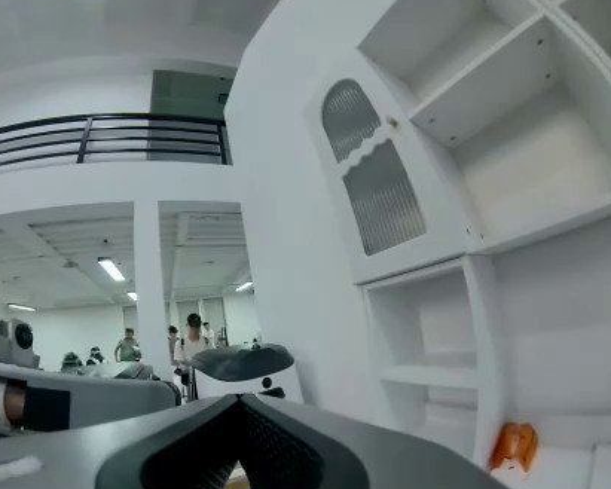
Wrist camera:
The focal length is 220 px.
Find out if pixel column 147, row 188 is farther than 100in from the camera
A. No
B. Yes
A.
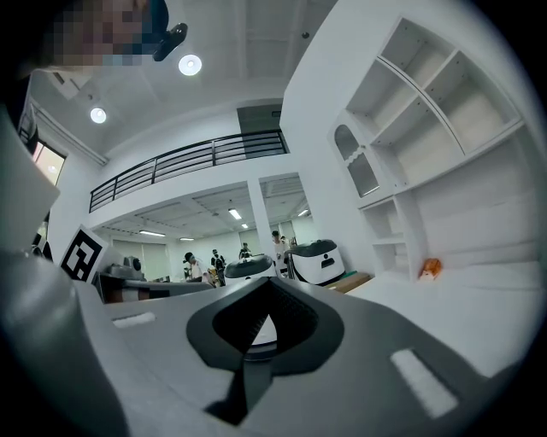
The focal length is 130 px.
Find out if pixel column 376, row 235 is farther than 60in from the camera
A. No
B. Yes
A.
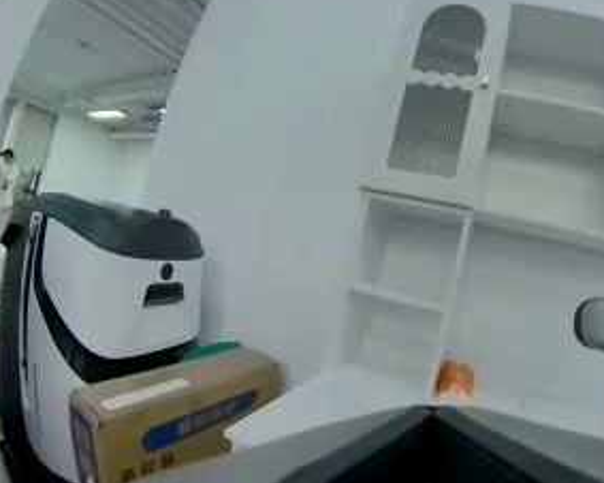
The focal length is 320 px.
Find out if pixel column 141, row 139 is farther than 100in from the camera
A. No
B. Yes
B.
